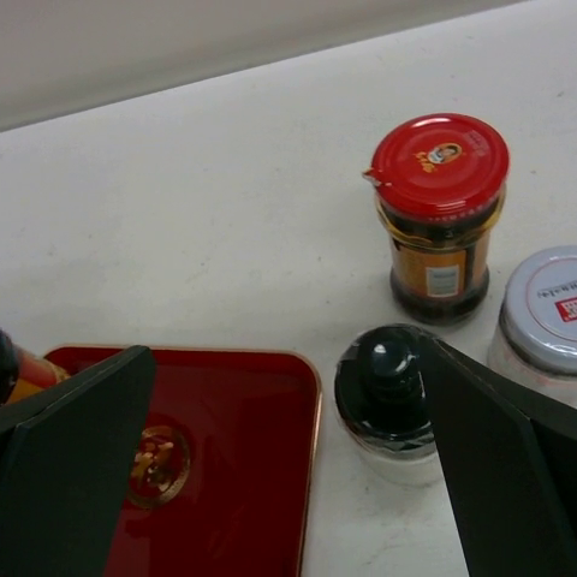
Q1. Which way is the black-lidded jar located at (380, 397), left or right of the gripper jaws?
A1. right

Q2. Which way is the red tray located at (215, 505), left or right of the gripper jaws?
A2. left

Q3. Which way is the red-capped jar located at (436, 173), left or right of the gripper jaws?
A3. right

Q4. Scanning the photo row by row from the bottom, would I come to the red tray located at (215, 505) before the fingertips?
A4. yes

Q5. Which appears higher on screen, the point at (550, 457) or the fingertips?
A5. the fingertips

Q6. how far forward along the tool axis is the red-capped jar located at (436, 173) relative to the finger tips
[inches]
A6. 4.1

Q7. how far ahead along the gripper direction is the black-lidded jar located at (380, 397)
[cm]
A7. 1.1

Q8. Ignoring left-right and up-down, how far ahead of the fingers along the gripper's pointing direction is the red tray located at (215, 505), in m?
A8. 0.010

